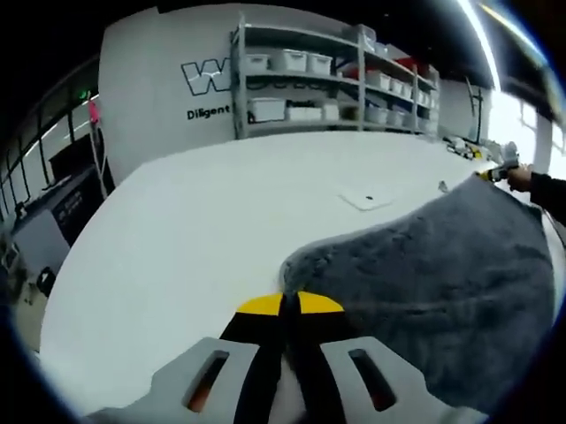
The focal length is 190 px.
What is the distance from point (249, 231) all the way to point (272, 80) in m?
2.506

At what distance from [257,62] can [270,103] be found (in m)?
0.515

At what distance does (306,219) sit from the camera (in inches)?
8.04

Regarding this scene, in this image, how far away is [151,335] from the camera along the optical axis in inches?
3.30

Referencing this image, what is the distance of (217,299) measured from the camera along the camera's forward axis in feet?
0.391

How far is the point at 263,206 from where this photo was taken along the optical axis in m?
0.232

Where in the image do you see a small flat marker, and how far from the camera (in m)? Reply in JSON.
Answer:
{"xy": [370, 195], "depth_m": 0.248}

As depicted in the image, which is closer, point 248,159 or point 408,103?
point 248,159

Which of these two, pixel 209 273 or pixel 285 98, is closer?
pixel 209 273

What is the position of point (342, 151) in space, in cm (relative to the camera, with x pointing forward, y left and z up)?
(47.6, -15.4, 16.3)

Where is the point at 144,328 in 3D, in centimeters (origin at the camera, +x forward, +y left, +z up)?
(8.7, 10.3, -8.5)

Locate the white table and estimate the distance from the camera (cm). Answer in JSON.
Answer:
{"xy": [203, 221], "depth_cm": 20.8}

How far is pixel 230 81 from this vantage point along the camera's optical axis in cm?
181.4

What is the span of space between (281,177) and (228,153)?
27.5 centimetres

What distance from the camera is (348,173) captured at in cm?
32.6

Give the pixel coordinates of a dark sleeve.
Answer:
(541, 195)

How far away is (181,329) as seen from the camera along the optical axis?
9.4cm

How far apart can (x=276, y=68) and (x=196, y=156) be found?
5.596 ft

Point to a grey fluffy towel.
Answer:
(441, 275)

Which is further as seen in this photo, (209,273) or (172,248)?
(172,248)

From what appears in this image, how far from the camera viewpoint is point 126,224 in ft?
0.669
